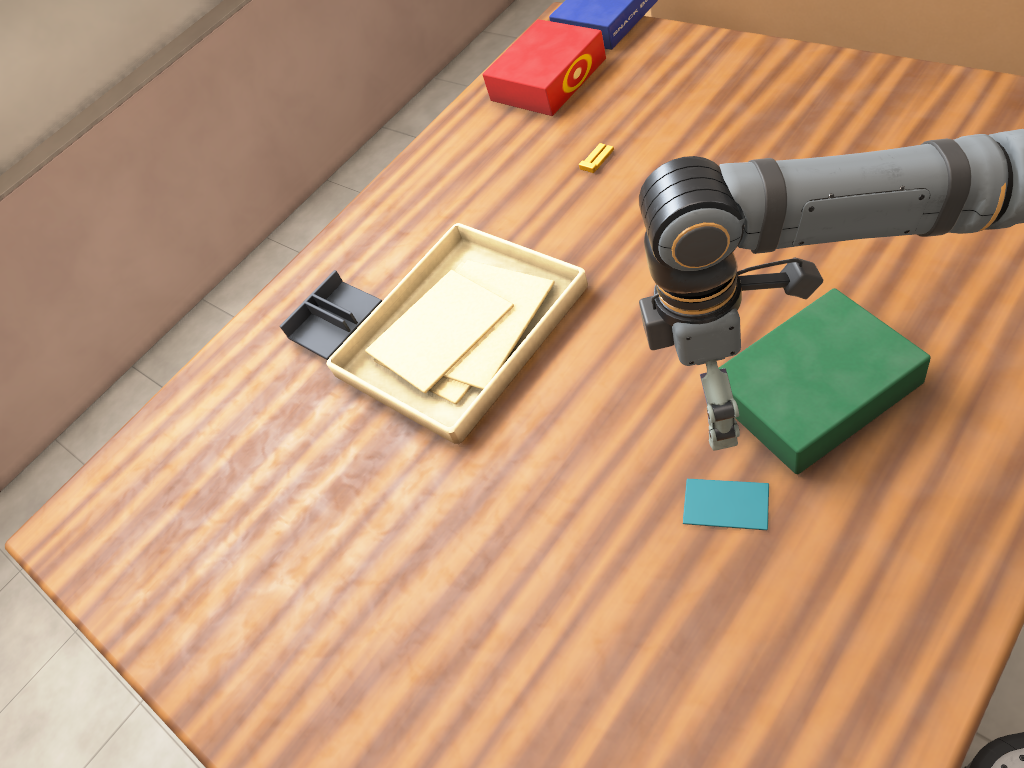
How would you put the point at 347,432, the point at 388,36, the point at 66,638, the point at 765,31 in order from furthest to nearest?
1. the point at 388,36
2. the point at 66,638
3. the point at 765,31
4. the point at 347,432

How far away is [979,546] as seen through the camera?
841mm

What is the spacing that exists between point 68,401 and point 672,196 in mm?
2302

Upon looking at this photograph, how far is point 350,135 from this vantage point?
2.804 meters

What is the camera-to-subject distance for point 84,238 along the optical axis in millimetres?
2221

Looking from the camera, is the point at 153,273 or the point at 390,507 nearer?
the point at 390,507

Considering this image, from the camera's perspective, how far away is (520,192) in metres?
1.354

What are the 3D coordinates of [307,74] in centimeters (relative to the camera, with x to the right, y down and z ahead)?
(-65.7, -99.4, 257.6)

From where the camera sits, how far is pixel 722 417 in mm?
671

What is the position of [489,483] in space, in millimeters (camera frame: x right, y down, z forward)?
(-29, 128, 1036)

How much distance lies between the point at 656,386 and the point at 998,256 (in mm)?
473

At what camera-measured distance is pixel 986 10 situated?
1353 mm

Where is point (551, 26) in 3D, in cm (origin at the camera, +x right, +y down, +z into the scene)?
(7.5, -67.6, 151.8)

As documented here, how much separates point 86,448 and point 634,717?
79.78 inches

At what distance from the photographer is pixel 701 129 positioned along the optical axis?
1.332 metres

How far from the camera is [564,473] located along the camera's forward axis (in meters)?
1.017

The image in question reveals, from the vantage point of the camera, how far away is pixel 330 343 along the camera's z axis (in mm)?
1235

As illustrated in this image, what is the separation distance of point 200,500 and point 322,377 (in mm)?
247

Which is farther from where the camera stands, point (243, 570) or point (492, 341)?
point (492, 341)

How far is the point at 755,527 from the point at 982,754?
595mm

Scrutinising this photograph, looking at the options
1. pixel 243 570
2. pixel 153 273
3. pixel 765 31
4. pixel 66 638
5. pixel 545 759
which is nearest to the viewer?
pixel 545 759

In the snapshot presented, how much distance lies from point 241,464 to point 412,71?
215.4cm

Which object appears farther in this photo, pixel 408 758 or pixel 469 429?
pixel 469 429
